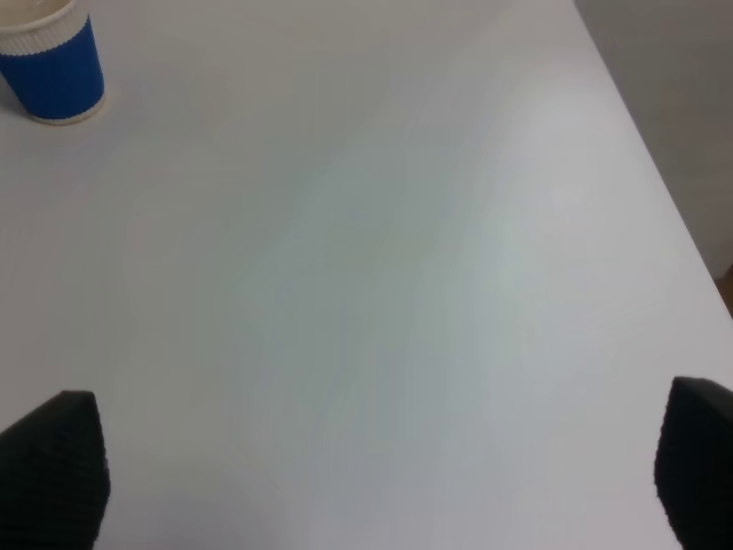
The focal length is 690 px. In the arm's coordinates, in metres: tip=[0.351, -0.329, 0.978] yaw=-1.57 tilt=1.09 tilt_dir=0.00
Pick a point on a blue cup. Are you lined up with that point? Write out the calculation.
Blue cup: at (49, 69)
Going straight down, the gripper lands: below the image
Offset right in the image ≈ -0.214 m
Offset up in the image ≈ 0.354 m
Image right, in the arm's axes = (cos(yaw), sin(yaw)) = (cos(-1.57), sin(-1.57)) = (0.001, -1.000)
Image up, in the arm's axes = (-sin(yaw), cos(yaw)) = (1.000, 0.001)
Move = offset right × image right + offset up × image up = -0.214 × (0.001, -1.000) + 0.354 × (1.000, 0.001) = (0.354, 0.214) m
Goal = tip + move = (0.351, -0.329) + (0.354, 0.214) = (0.705, -0.115) m
Length of the move = √(0.354² + 0.214²) = 0.414 m
Lined up (within 0.02 m)? 0.414 ≥ 0.02, so no
